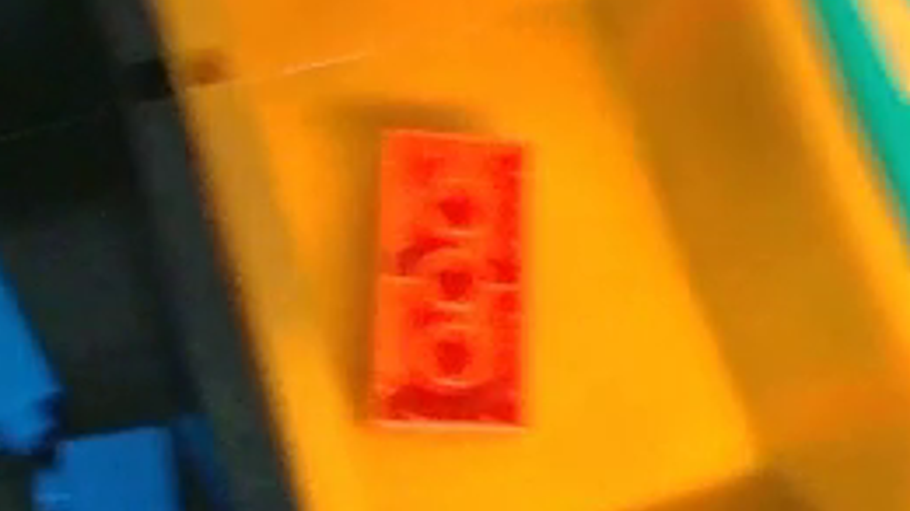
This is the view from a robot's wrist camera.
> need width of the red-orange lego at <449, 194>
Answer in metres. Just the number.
0.030
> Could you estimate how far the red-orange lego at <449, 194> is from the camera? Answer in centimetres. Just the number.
29.6
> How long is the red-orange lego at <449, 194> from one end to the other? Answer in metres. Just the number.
0.063
